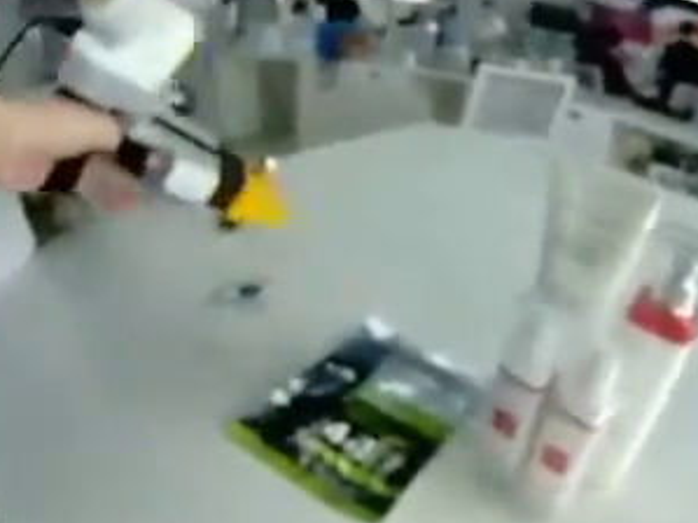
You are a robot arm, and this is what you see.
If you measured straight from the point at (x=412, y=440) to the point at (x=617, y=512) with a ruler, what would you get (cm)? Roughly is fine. The distance is about 14cm.
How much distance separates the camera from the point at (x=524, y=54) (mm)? Roughly 3678mm from the viewpoint.
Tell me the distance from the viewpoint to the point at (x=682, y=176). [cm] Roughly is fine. Roughly 200cm from the viewpoint.
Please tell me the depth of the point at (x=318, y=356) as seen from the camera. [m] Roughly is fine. That's 0.37m.
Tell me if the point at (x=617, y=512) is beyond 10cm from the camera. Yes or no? Yes
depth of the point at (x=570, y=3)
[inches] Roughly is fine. I'd estimate 131in.
